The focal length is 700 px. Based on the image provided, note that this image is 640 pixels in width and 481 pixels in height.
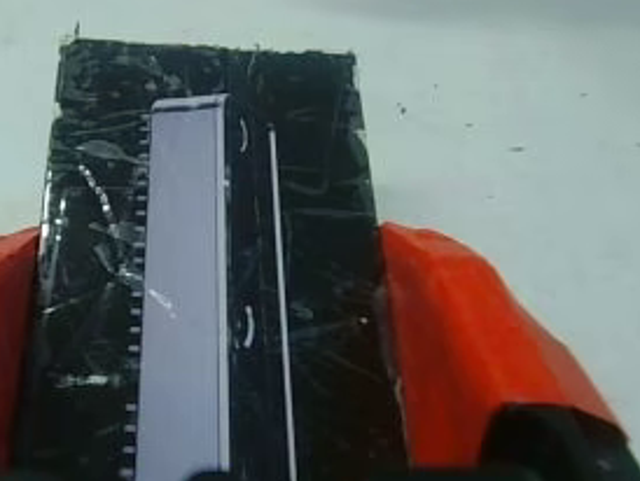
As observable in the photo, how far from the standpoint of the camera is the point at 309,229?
0.396ft

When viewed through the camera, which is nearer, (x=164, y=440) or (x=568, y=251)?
(x=164, y=440)

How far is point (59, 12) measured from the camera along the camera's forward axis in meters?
0.208

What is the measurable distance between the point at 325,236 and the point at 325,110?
0.092 feet

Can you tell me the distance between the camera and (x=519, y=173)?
18.9 cm

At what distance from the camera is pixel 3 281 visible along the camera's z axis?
10.0cm

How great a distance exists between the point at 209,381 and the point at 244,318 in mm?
12

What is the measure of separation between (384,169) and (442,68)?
0.050m

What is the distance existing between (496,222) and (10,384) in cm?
11.9

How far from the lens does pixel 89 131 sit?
0.411 ft

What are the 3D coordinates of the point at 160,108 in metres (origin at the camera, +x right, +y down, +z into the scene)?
(-0.030, -0.024, 0.131)

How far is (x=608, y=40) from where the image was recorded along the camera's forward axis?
0.241 m

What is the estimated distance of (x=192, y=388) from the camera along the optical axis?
101mm

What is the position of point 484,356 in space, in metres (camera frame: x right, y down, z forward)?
(0.020, 0.015, 0.091)

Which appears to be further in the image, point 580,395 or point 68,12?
point 68,12

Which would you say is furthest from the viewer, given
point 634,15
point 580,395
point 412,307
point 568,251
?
point 634,15

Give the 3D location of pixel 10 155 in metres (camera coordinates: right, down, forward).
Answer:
(-0.074, -0.021, 0.164)

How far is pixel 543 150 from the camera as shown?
197 millimetres

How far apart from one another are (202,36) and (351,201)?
4.24 inches

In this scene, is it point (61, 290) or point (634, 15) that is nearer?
point (61, 290)

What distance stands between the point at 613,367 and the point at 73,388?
10.9 cm

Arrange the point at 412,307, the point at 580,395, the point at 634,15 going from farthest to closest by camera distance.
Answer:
the point at 634,15 → the point at 412,307 → the point at 580,395

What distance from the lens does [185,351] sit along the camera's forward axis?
0.104 meters
